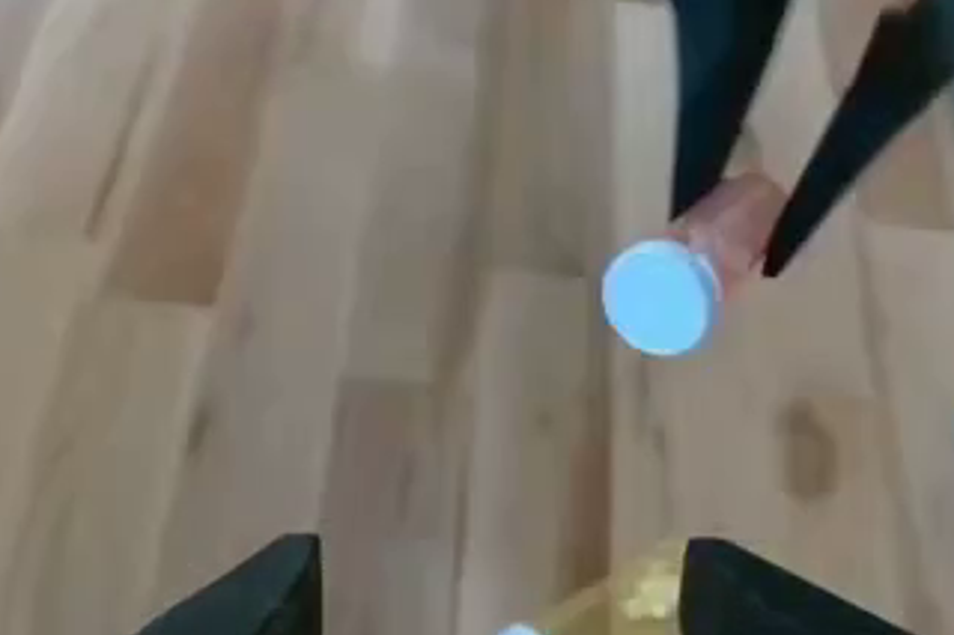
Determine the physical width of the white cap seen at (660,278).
2.8cm
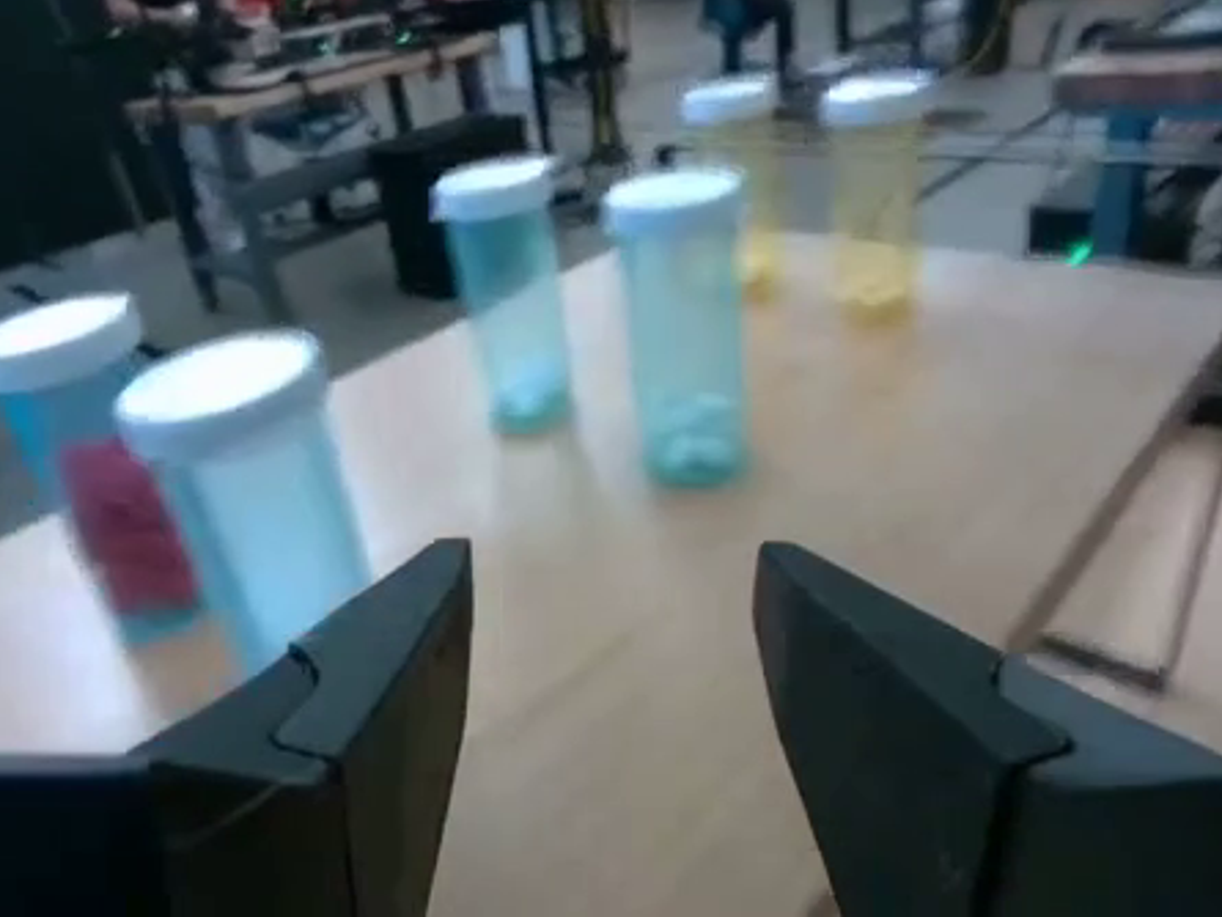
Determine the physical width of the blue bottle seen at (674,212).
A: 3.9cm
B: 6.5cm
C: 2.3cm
C
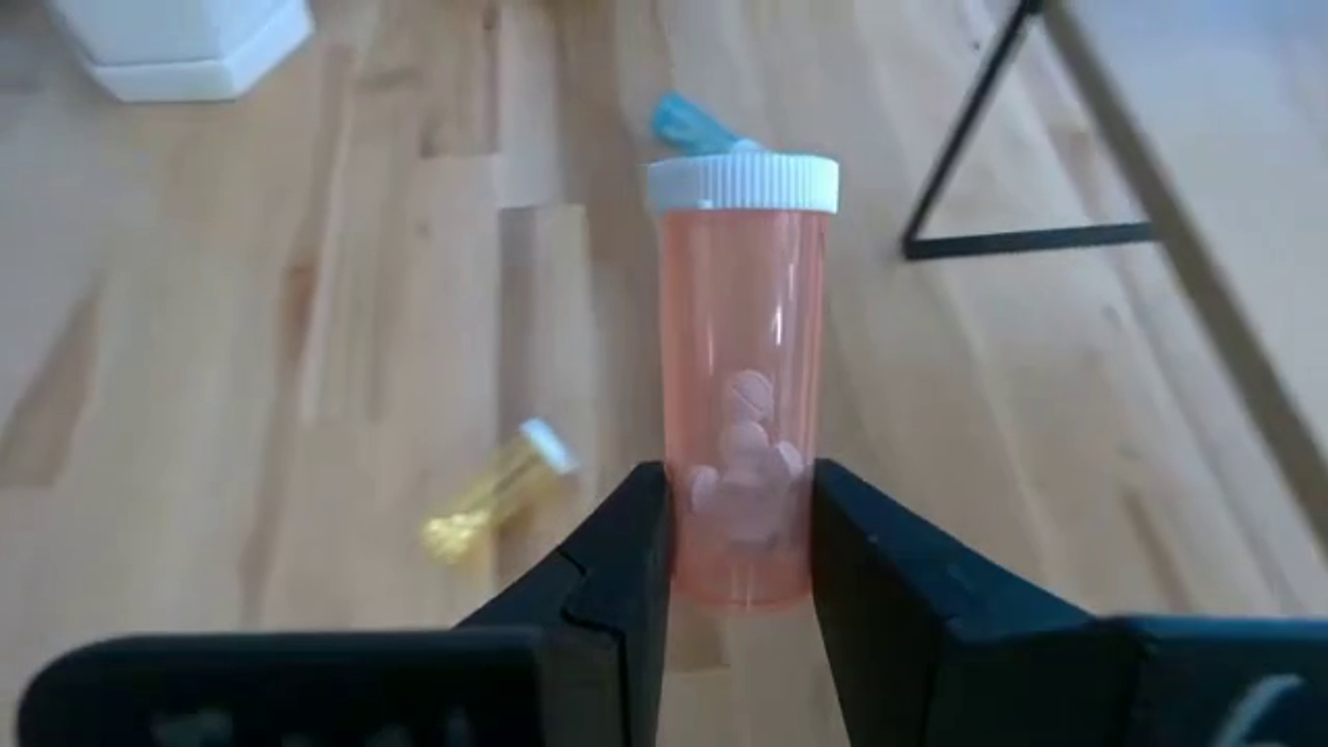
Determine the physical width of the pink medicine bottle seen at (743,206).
2.2cm
